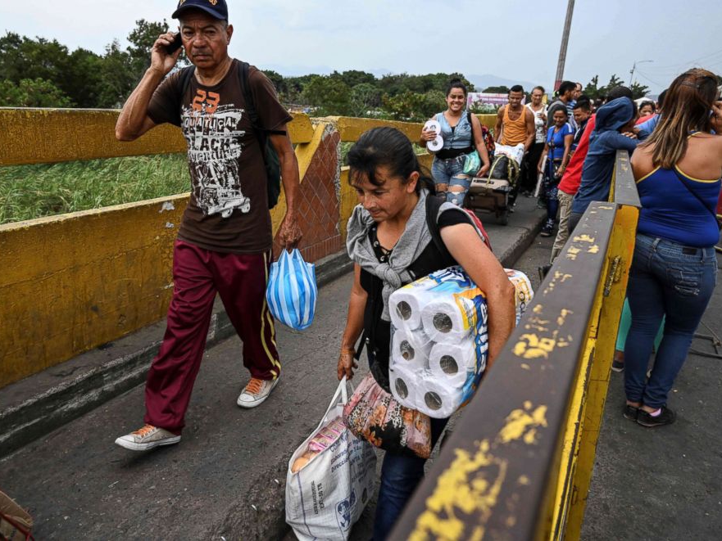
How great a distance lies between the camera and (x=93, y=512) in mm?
2097

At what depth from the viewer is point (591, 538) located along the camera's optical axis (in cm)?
234

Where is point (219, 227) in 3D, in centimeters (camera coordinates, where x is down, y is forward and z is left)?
(-21, 257, 71)

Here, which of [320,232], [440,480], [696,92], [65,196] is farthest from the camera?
[320,232]

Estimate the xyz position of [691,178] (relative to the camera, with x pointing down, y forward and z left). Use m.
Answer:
(-0.51, 2.85, -1.81)

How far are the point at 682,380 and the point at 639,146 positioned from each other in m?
1.87

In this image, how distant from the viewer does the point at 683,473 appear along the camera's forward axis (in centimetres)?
282

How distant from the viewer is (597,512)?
2504mm

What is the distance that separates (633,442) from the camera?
3.07 meters

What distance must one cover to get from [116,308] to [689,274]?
3370mm

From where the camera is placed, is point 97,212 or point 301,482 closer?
point 301,482

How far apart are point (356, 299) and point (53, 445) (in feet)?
5.64

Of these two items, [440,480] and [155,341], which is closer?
[440,480]

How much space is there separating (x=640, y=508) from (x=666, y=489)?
26cm

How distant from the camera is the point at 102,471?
2.33 m

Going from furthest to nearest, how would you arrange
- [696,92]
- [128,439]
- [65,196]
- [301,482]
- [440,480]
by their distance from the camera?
[65,196], [696,92], [128,439], [301,482], [440,480]

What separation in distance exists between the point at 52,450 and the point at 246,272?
4.18 ft

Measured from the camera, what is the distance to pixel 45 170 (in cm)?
522

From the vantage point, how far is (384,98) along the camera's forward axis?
26.8 metres

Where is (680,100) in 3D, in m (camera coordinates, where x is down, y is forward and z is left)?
(-0.94, 2.89, -1.77)

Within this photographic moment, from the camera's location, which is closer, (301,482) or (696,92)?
(301,482)

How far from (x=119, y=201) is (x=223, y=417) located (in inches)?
90.5

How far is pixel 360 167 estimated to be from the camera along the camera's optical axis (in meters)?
1.74
